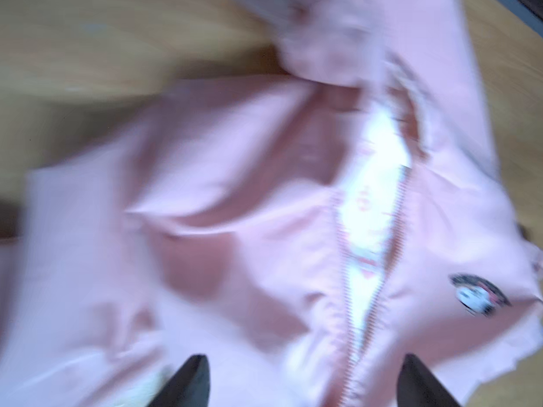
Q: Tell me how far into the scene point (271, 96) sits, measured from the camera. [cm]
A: 21.0 centimetres
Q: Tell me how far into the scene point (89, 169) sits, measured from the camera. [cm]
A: 19.2 centimetres
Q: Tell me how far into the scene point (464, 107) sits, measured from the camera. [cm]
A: 26.0 centimetres
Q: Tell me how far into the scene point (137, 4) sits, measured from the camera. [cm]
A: 22.4 centimetres
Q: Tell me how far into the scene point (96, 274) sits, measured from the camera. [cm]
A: 19.1 centimetres
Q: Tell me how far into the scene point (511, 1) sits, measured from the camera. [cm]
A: 38.8 centimetres
